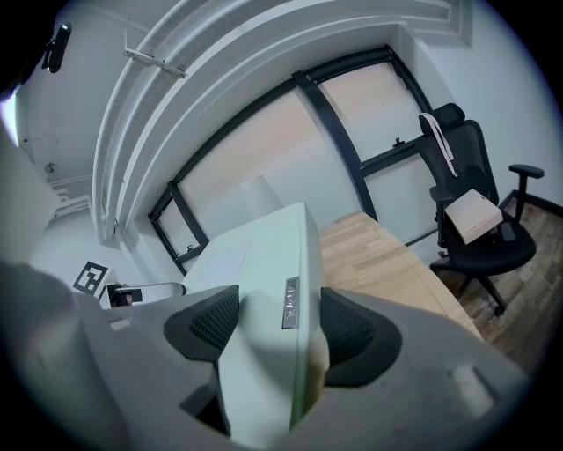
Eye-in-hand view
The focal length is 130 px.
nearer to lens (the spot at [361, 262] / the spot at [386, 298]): spot at [386, 298]
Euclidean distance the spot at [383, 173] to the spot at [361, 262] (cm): 85.2
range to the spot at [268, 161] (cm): 99.2
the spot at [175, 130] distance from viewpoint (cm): 74.2
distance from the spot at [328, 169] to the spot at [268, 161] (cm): 46.2
